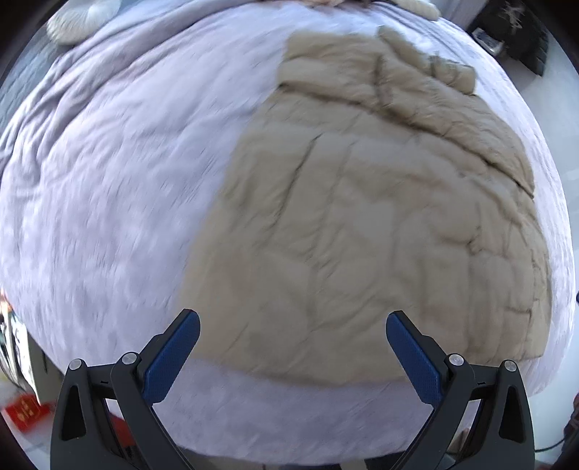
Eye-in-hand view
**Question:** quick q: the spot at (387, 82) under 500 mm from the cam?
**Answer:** yes

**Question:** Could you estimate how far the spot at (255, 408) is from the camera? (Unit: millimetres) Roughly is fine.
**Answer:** 155

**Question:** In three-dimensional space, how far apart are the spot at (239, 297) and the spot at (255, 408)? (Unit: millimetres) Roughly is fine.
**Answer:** 101

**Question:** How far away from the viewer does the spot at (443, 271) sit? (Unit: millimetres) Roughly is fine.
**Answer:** 174

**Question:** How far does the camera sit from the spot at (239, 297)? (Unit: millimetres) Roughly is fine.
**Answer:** 165

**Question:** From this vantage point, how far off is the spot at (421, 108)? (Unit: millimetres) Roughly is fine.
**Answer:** 220

